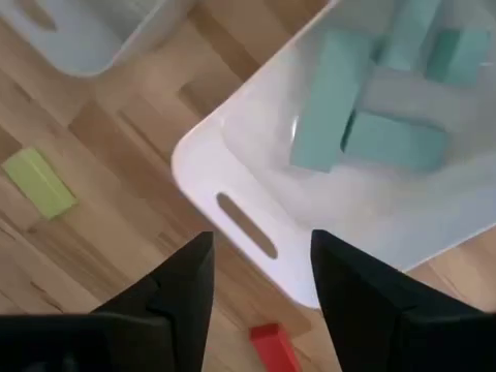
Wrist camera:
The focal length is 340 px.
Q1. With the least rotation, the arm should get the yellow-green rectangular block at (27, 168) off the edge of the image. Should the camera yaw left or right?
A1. right

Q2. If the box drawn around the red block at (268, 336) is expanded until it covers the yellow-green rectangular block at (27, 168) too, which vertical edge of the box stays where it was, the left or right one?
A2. right

